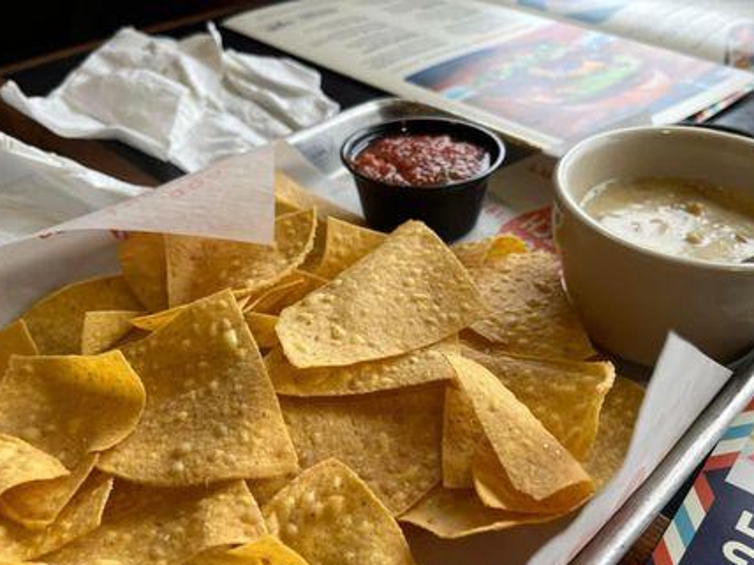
Operator: In this image, is the black ramekin narrower than 0.1 m? (yes/no)
Robot: Yes.
Operator: Okay, and how long is the crumpled white napkin located at 180,99? [meters] Use a full sentence.
Robot: The span of the crumpled white napkin located at 180,99 along its longest direction is 0.179 m.
Operator: Depth-wise, the black ramekin or the crumpled white napkin located at 180,99: which comes first? Use a full sentence.
Robot: Measured from the camera, the closer of the black ramekin and the crumpled white napkin located at 180,99 is the black ramekin.
